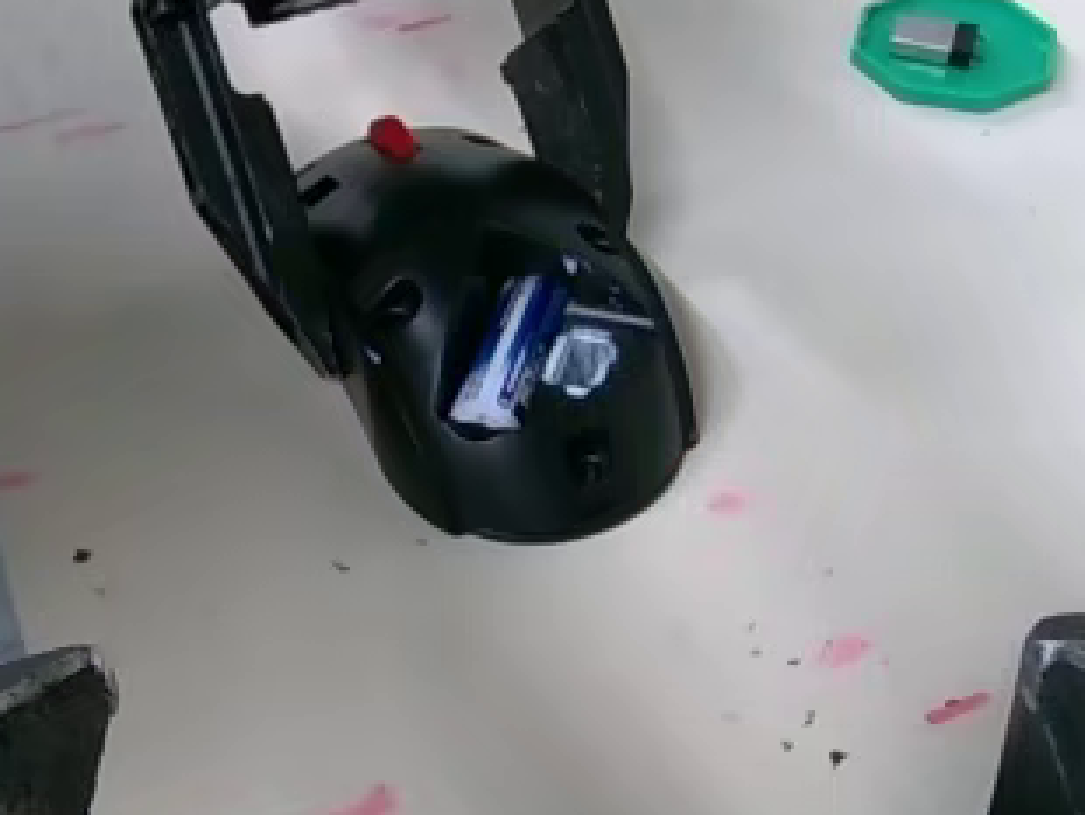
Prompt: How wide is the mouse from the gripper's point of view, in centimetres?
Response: 5.8 centimetres

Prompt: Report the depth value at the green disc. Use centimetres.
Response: 31.0 centimetres

